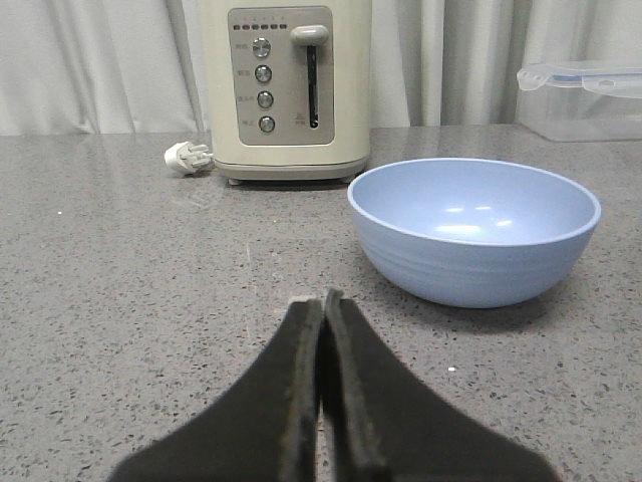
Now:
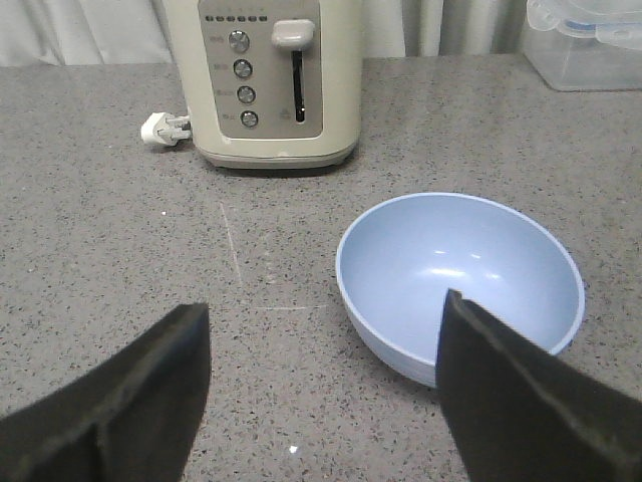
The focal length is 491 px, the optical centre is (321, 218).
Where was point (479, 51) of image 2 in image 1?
[479, 122]
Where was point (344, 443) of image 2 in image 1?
hidden
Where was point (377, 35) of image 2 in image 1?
[384, 108]
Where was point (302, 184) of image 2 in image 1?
[314, 194]
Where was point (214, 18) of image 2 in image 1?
[240, 27]
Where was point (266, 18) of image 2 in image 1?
[286, 26]
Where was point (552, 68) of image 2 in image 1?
[547, 123]
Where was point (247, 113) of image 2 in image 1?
[265, 118]
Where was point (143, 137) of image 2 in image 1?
[166, 161]
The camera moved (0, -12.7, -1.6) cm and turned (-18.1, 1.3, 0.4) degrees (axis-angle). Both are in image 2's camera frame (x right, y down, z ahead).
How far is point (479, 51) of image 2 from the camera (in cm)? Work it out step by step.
In image 1: (479, 122)
Lens distortion: small
Corrected for the turn = (479, 122) rotated by (18.1, -1.3, -0.4) degrees = (484, -56)
Parallax in y = -56 - 51 = -107 px
Pixels from centre = -56 - 218 = -274 px
Depth = (focal length * move down - pixels from centre * move ahead) / parallax = (491 * (-12.7) - (-274) * (-1.6)) / (-107) = (-6235.7 - 438.4) / (-107) = -6674.1 / (-107) = 62.4 cm
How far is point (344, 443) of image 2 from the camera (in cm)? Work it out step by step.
In image 1: hidden, so can't triangulate
Estimated depth ≈ 26.0 cm
